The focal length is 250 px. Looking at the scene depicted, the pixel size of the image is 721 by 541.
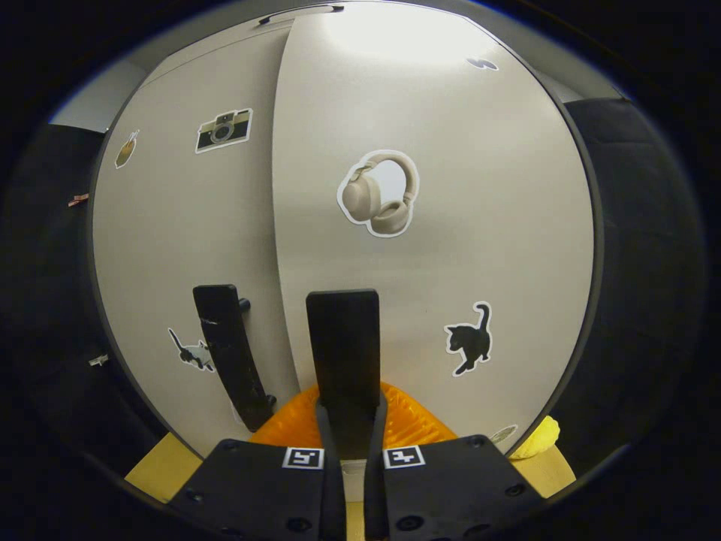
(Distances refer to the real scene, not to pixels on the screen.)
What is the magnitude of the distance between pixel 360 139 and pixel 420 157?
33 mm

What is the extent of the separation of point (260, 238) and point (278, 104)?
102 mm

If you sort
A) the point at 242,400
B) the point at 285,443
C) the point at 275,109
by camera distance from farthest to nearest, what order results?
the point at 242,400 → the point at 275,109 → the point at 285,443

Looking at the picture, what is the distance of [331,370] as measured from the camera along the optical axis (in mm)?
96

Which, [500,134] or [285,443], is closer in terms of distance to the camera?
[285,443]

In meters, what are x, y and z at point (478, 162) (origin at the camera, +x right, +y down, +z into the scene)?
(0.066, -0.068, 0.110)

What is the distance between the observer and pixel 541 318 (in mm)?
126

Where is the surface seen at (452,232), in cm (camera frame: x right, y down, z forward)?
(4.8, -2.3, 11.8)

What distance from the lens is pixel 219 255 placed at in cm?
15.6

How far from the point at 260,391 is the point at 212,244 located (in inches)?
5.02

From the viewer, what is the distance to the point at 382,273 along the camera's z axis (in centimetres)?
12.1

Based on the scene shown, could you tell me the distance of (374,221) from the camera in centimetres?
11.6

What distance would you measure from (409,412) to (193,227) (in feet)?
0.65

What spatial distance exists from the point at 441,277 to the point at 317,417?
9.8 cm

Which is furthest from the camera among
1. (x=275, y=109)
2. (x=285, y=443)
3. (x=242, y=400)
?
(x=242, y=400)

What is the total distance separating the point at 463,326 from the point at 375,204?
0.09m

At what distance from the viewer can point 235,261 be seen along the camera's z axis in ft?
0.51

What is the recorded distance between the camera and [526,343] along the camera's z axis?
0.426ft

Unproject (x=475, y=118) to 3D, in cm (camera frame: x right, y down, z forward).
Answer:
(7.1, -10.5, 10.6)

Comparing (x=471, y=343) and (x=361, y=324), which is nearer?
(x=361, y=324)

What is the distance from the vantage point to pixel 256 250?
6.01 inches

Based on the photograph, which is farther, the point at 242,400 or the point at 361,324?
the point at 242,400

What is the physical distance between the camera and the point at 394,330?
0.13 meters
